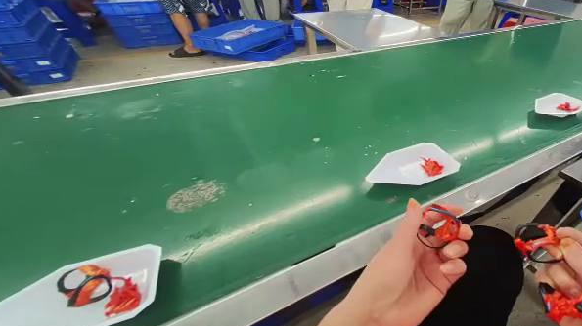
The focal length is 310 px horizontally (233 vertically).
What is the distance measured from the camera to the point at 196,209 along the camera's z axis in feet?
1.514

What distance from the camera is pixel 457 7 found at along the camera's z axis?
5.407 ft

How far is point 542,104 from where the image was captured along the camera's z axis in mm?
478

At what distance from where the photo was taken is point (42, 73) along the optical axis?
113.95 inches

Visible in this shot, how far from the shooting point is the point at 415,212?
26.0 cm

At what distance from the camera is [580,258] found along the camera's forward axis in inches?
7.98

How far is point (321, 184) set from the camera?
0.447 m

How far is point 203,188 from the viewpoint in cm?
48.8

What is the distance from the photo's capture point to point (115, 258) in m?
0.404
